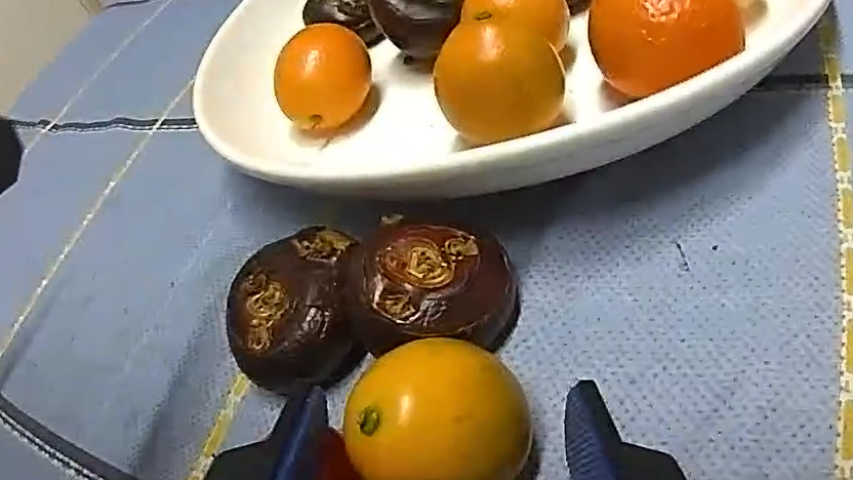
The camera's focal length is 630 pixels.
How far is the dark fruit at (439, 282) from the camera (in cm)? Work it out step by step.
Real size ≈ 4.1 cm
Edge pixels: (344, 289), (515, 278)
Size in the image = sqrt((515 - 344)^2 + (289 - 278)^2) = 171 px
Depth = focal length * real size / size in the image = 630 * 4.1 / 171 = 15.1 cm
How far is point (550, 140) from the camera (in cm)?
13.7
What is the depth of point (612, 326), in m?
0.15
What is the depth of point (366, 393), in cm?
11.7
